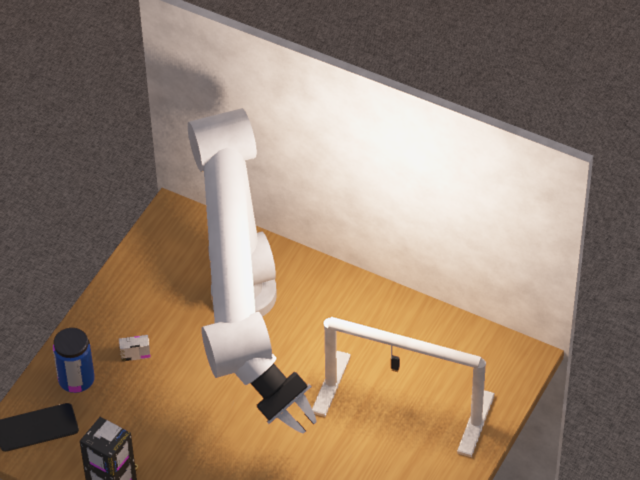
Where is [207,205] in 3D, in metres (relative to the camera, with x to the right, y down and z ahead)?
(-0.223, -0.068, 4.884)

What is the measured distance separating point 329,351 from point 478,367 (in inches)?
12.48

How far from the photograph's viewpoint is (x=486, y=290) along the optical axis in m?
5.066

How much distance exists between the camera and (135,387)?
5.038m

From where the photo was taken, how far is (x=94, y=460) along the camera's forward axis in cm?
476.1

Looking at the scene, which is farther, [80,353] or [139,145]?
[139,145]

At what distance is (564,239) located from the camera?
482.1 centimetres

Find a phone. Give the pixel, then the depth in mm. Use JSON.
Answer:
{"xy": [37, 427], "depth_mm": 4968}

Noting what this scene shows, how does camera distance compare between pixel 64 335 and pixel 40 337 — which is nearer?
pixel 64 335

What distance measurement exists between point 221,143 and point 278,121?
0.539 ft

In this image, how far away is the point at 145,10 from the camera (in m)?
4.956

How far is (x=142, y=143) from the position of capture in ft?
21.155

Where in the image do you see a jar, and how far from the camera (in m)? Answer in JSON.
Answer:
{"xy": [73, 360], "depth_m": 4.942}

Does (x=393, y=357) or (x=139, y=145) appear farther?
(x=139, y=145)

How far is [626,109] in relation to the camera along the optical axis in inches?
255.92

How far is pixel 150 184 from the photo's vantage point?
6358 mm

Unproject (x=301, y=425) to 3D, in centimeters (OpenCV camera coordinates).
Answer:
(-3.6, 36.2, 481.6)

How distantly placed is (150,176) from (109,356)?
134.8 centimetres

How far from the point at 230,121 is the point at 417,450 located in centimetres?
75.6
